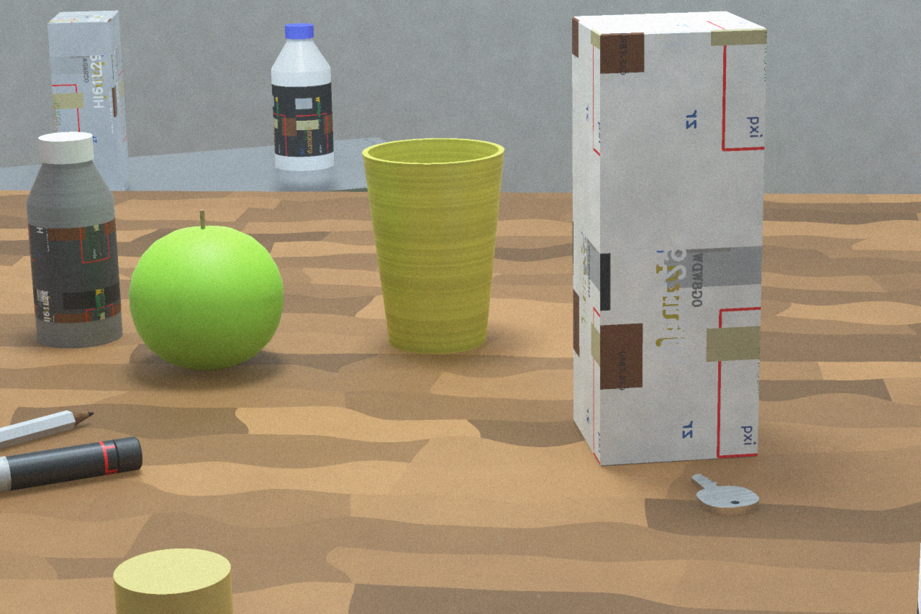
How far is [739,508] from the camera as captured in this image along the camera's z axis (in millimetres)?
827

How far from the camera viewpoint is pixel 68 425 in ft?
3.120

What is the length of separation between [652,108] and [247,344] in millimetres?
287

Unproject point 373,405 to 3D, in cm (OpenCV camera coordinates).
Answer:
(-4.5, 5.1, 98.4)

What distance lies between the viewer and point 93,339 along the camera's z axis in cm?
109.8

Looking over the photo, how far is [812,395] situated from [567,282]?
268mm

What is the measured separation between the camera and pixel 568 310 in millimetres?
1157

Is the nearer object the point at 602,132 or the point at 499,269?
the point at 602,132

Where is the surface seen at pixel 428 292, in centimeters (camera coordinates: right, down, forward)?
(-1.8, -0.8, 105.9)

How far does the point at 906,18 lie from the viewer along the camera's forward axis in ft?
12.787

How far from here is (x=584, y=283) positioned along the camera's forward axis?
90.5cm

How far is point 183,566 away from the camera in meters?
0.726

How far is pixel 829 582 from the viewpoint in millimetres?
755

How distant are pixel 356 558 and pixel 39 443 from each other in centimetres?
22.2

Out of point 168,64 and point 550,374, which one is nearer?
point 550,374

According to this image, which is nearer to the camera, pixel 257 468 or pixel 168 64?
pixel 257 468

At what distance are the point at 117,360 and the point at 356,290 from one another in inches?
7.60

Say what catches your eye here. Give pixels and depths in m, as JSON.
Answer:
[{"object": "bottle", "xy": [73, 246], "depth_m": 1.082}, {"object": "key", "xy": [724, 497], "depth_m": 0.838}]
